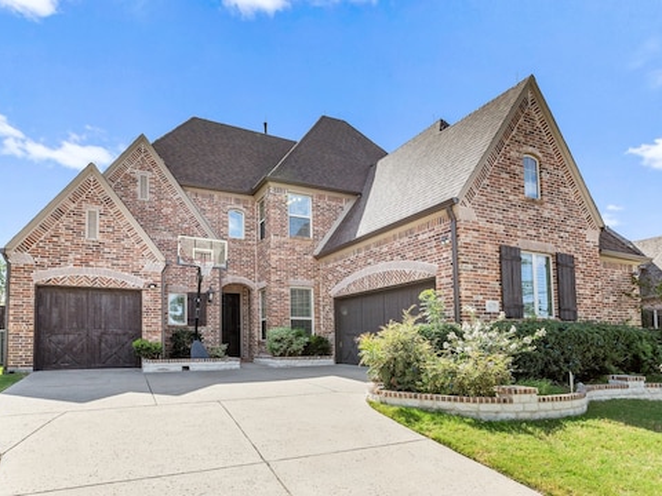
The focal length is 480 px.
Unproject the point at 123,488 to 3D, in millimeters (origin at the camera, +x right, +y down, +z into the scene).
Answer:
(-1787, 2070, 4084)

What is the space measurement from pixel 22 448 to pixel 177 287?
34.3 feet

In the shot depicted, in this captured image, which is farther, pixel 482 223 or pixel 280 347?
pixel 280 347

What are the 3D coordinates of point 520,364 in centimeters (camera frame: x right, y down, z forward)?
(349, 215, 893)

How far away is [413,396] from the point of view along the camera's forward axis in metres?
7.34

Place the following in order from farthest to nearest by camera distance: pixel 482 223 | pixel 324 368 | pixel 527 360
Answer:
pixel 324 368, pixel 482 223, pixel 527 360

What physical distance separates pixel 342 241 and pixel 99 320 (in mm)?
7435

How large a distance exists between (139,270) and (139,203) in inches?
113

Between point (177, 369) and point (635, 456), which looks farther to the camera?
point (177, 369)

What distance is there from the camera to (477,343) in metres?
7.63

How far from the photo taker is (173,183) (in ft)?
51.9

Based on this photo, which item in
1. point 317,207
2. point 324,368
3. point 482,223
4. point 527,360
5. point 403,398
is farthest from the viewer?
point 317,207

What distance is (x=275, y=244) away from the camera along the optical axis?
1638cm

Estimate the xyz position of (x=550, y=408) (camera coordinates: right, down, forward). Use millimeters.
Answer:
(3200, 2340, 7062)

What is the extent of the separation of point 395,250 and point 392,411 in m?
6.32

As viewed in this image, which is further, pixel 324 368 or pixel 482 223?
pixel 324 368

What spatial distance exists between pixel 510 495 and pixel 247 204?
1478cm

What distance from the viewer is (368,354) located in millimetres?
8244

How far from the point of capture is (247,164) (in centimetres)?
1869

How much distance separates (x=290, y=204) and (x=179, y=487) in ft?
43.6

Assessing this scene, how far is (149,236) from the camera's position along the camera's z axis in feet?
49.5

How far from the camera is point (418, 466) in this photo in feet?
16.2

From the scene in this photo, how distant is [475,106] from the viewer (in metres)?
14.6
